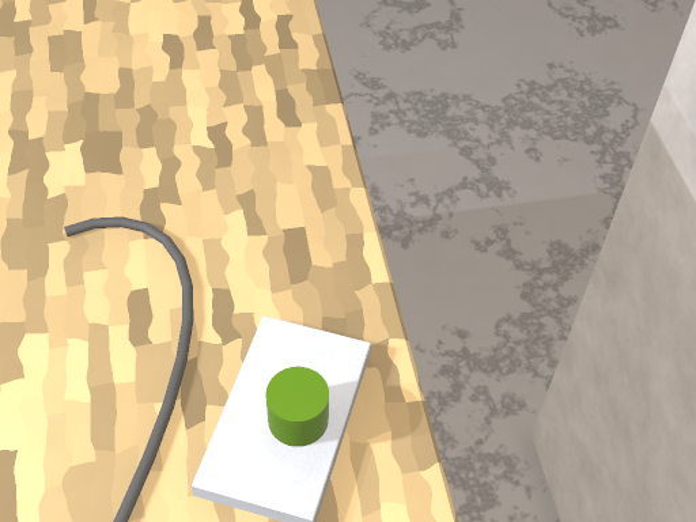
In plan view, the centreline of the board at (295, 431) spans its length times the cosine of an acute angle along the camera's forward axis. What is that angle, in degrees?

14

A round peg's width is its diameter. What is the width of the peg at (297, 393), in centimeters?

2.6

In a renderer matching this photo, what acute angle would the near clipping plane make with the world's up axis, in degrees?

52

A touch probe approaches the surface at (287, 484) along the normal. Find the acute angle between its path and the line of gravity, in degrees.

0

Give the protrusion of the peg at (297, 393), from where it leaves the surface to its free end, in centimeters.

2.2

